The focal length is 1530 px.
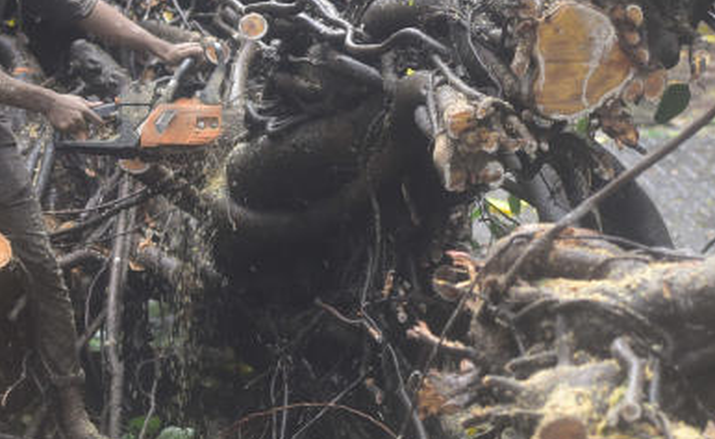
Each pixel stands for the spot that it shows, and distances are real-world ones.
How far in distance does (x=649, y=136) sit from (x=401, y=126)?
20.3ft

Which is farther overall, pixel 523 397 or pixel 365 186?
pixel 365 186

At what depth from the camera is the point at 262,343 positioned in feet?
17.1

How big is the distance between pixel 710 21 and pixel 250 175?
143 cm

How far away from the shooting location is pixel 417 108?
4.01m

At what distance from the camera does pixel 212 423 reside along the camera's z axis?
17.1 feet

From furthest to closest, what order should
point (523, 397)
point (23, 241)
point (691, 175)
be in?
point (691, 175) → point (23, 241) → point (523, 397)

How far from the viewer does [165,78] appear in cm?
542

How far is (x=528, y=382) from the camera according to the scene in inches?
123

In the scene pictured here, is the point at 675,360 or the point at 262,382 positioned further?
the point at 262,382

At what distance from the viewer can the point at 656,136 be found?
10.1 metres

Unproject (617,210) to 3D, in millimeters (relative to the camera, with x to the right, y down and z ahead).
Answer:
(809, -30, 4833)

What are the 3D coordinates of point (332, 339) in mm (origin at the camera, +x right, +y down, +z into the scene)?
(-82, 386, 4958)

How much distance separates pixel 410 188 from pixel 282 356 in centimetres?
81

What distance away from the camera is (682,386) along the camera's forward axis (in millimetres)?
3212

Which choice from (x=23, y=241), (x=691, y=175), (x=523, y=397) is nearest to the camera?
(x=523, y=397)

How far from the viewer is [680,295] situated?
3136mm

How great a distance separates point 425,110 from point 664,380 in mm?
1090

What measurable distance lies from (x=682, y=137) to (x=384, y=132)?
4.20 ft

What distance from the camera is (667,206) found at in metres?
8.84

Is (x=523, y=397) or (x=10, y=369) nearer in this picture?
(x=523, y=397)

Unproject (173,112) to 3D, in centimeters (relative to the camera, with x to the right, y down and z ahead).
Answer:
(-54, -31, 445)

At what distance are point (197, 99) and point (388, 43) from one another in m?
0.98
